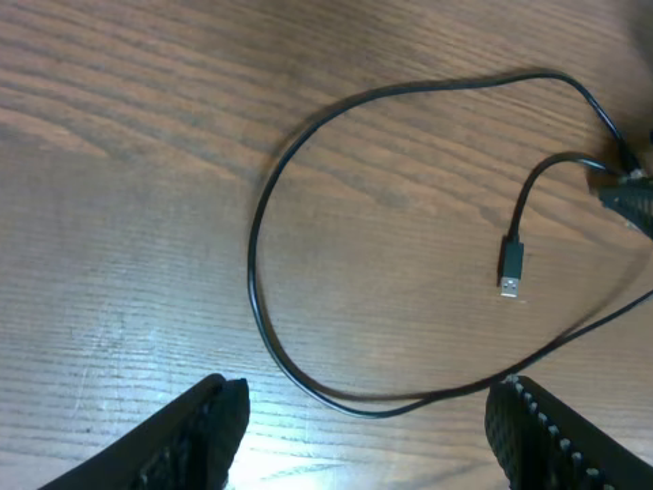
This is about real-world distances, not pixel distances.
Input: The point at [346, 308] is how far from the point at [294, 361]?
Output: About 4.8 cm apart.
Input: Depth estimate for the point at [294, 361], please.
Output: It's roughly 29.4 cm from the lens.
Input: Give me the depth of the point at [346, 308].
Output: Maybe 29.8 cm.
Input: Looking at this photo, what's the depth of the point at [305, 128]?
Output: About 28.3 cm.
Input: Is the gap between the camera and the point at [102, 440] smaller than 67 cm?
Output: Yes
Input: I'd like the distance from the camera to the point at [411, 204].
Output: I'd estimate 30.0 cm.
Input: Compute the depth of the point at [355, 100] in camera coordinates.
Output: Its depth is about 28.6 cm.
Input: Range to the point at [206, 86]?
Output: It's roughly 27.0 cm from the lens.
